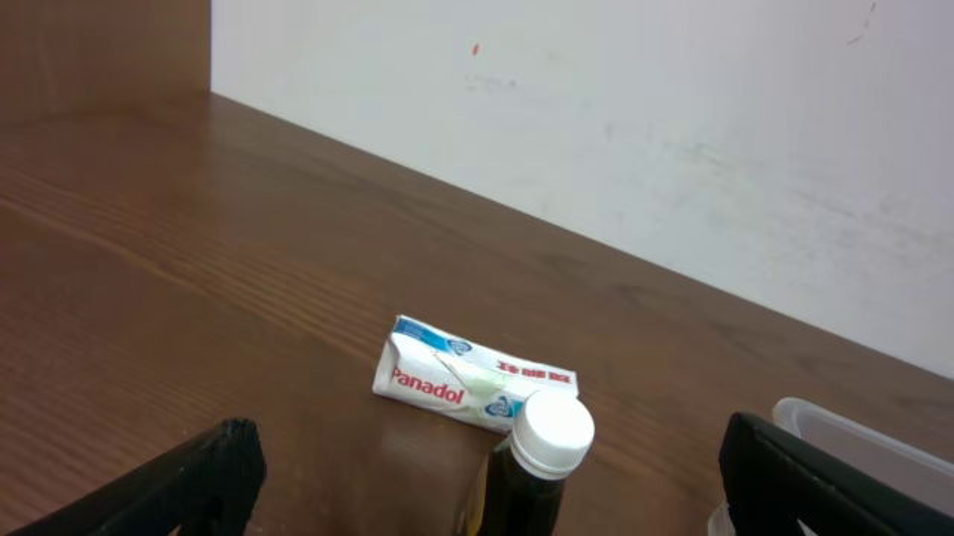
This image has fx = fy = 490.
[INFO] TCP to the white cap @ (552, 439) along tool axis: 2.5 in
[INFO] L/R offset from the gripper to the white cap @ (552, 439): 1.1 in right
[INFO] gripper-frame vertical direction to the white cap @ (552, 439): down
